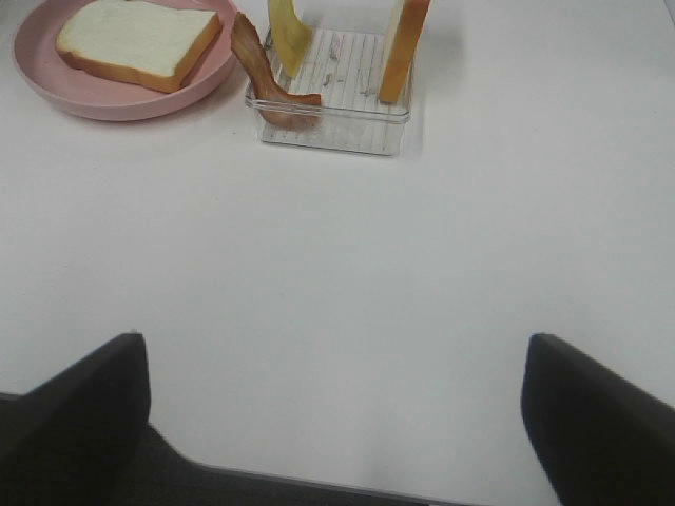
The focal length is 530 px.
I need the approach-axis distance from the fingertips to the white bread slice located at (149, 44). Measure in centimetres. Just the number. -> 40.8
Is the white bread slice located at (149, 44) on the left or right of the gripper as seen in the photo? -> left
